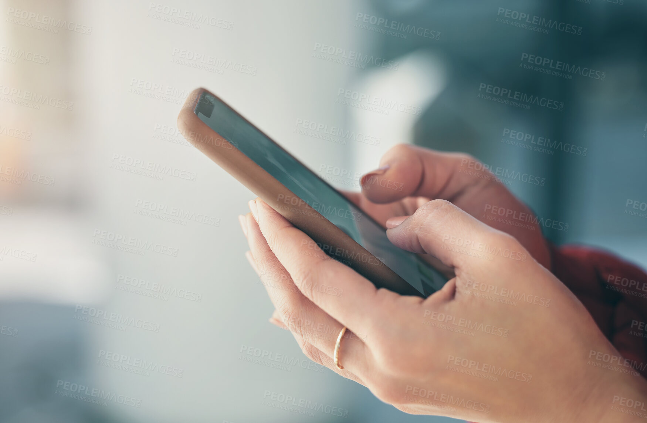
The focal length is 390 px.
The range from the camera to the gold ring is eighteen centimetres.
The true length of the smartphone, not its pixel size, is fourteen centimetres.
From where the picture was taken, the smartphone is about seventeen centimetres away.
